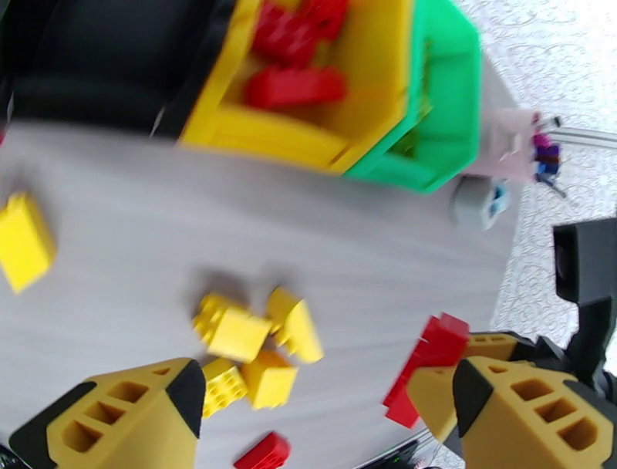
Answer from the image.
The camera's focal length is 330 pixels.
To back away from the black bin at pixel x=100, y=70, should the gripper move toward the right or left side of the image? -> right
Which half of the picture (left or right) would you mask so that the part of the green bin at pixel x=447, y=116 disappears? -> right
